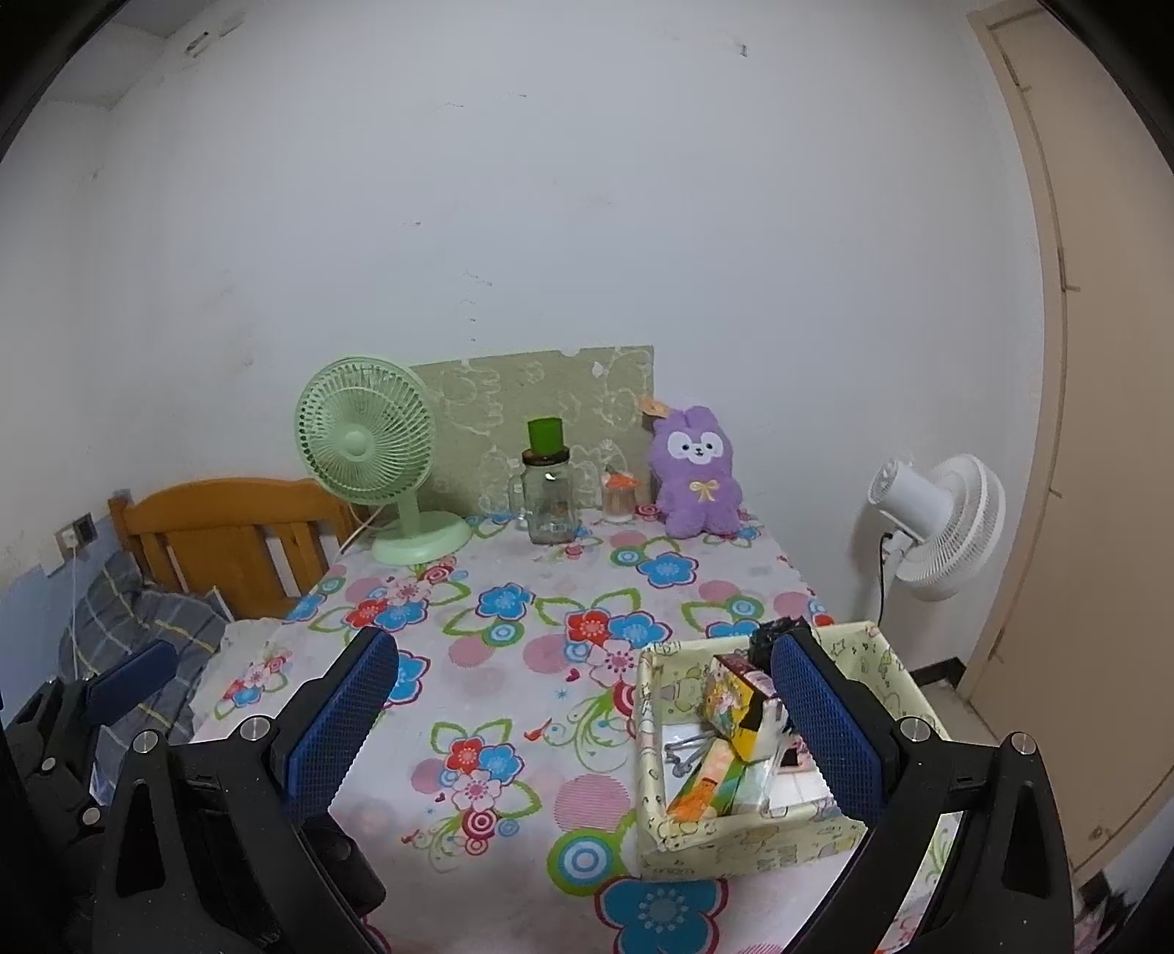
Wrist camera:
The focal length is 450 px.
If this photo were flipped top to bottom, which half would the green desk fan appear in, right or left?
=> Left
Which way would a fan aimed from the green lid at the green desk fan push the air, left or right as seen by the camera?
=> Left
